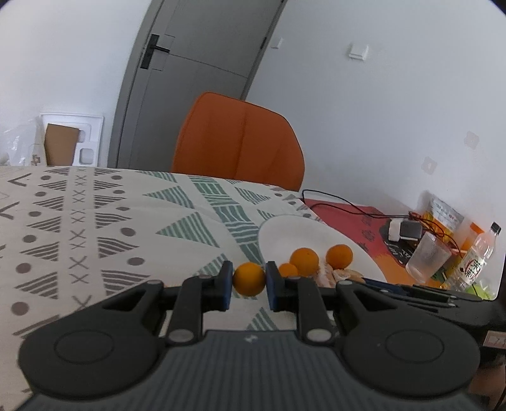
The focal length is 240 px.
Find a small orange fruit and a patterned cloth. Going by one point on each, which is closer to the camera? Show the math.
Small orange fruit: pixel (304, 259), depth ≈ 27.9 cm
Patterned cloth: pixel (83, 234), depth ≈ 21.1 cm
Comparison: 21.1 < 27.9
Closer to the camera: patterned cloth
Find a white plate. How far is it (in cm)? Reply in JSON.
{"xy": [281, 234], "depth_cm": 32.7}
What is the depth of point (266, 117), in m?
0.775
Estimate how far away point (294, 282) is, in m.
0.102
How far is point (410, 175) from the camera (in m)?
0.711
